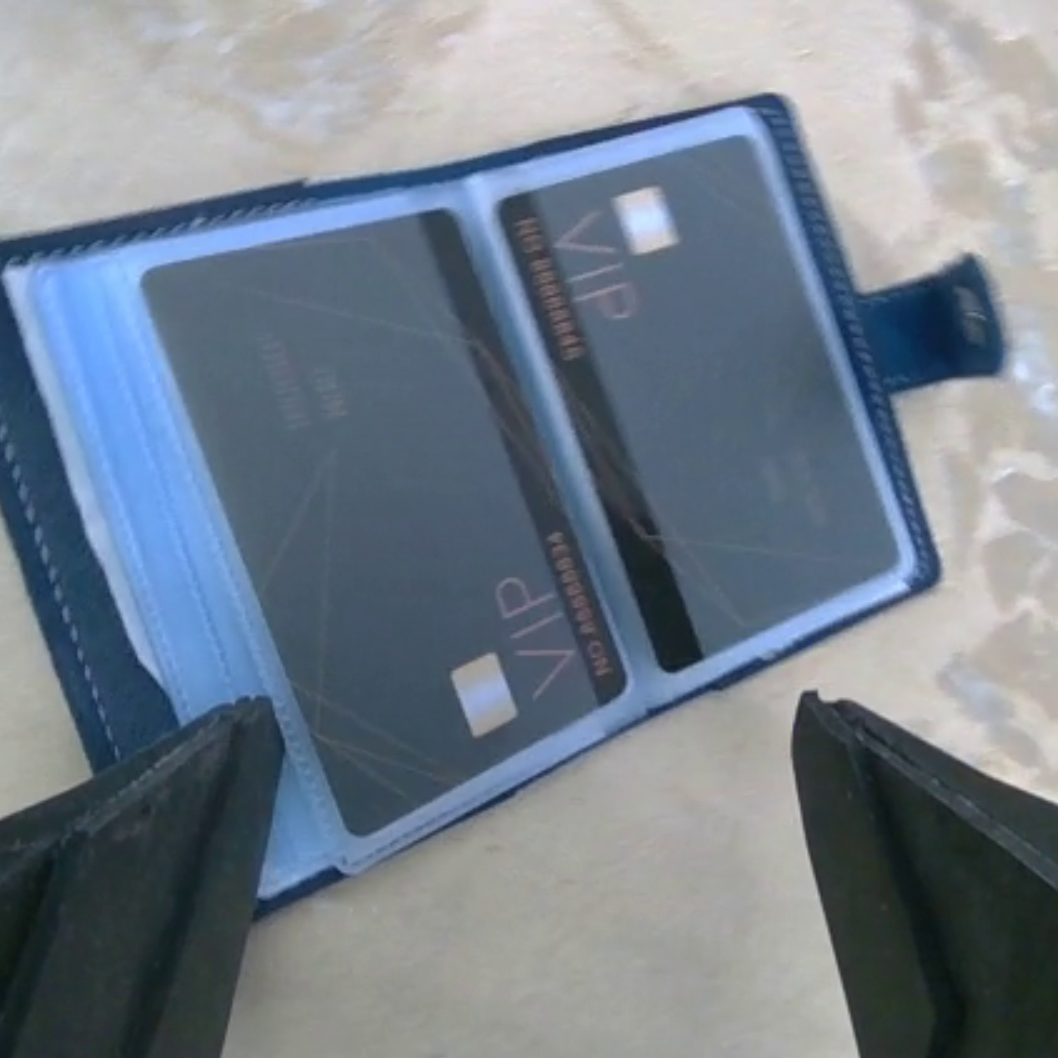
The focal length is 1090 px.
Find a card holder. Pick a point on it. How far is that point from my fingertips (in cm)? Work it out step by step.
Where the fingertips would meet: at (539, 685), depth ≈ 14.8 cm
Card holder: at (536, 353), depth ≈ 18.0 cm
Ahead = object depth - fingertip depth = 18.0 - 14.8 = 3.2 cm
Right of the fingertips ≈ -0.1 cm
Down from the fingertips ≈ -4.9 cm
Total distance = √(ahead² + right² + down²) = √(3.2² + (-0.1)² + (-4.9)²) = 5.9 cm
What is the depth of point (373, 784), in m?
0.161
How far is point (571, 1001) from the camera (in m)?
0.185
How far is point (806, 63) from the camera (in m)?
0.222
